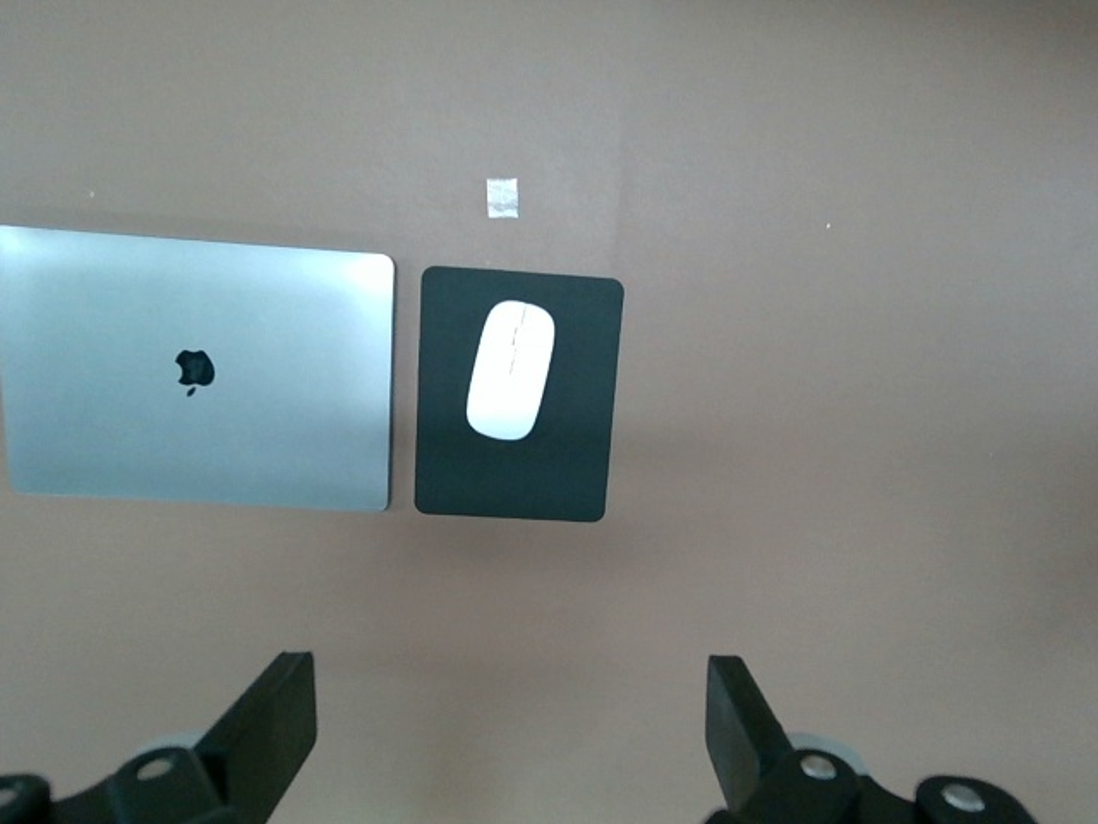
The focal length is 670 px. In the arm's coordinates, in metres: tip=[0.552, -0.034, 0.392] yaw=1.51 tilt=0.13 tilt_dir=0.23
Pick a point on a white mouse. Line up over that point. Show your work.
White mouse: pixel (512, 371)
Spot straight below the gripper: (523, 396)
Error right in the image ≈ -0.008 m
Error up in the image ≈ 0.021 m
Image right, in the arm's axes = (cos(yaw), sin(yaw)) = (cos(1.51), sin(1.51)) = (0.061, 0.998)
Image up, in the arm's axes = (-sin(yaw), cos(yaw)) = (-0.998, 0.061)
Move = error right × image right + error up × image up = -0.008 × (0.061, 0.998) + 0.021 × (-0.998, 0.061) = (-0.021, -0.007) m
Goal = tip + move = (0.552, -0.034) + (-0.021, -0.007) = (0.531, -0.041) m
Length of the move = √((-0.021)² + (-0.007)²) = 0.022 m
Already lined up (within 0.02 m)? 0.022 ≥ 0.02, so no
